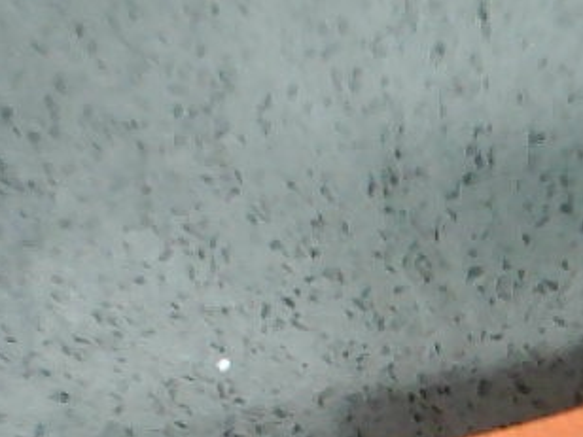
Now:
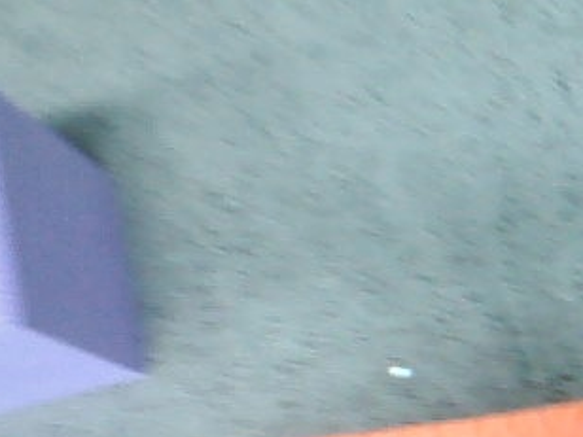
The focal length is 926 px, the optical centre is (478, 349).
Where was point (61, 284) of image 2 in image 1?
out of view
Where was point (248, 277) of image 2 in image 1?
[38, 222]
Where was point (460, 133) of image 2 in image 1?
[340, 62]
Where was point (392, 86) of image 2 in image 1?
out of view
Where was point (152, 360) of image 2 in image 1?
out of view
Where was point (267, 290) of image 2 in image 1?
[61, 242]
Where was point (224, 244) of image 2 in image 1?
[12, 178]
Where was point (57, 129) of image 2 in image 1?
out of view
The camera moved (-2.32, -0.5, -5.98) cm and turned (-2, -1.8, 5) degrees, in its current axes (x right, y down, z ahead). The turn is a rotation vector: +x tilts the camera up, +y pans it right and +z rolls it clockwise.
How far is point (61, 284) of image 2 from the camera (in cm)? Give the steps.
Match in image 1: out of view, so can't triangulate
Depth by eye ≈ 21.4 cm
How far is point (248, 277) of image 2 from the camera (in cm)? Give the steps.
Match in image 1: (38, 222)
Lens distortion: small
Corrected for the turn = (38, 222) rotated by (2, 1.8, -5) degrees = (61, 228)
Shift in x = 61 - 248 = -187 px
Pixels from centre = 61 - 478 = -417 px
Depth = (focal length · move right - pixels from centre · move ahead) / shift = (926 · (-2.32) - (-417) · (-5.98)) / (-187) = (-2148.32 - 2493.66) / (-187) = -4641.98 / (-187) = 24.8 cm
